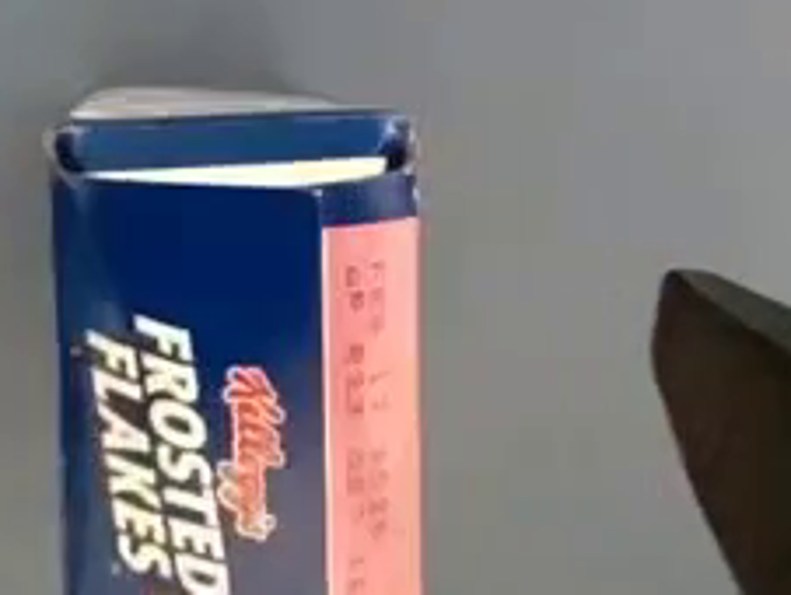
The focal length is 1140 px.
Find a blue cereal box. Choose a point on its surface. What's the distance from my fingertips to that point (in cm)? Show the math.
Where the fingertips would meet: at (342, 332), depth ≈ 10.9 cm
Blue cereal box: at (232, 197), depth ≈ 12.8 cm
Ahead = object depth - fingertip depth = 12.8 - 10.9 = 1.9 cm
Right of the fingertips ≈ -1.1 cm
Down from the fingertips ≈ -1.2 cm
Straight-line distance = √(ahead² + right² + down²) = √(1.9² + (-1.1)² + (-1.2)²) = 2.5 cm
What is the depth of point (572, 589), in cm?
26.7
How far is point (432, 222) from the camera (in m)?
0.257
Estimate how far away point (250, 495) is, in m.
0.131
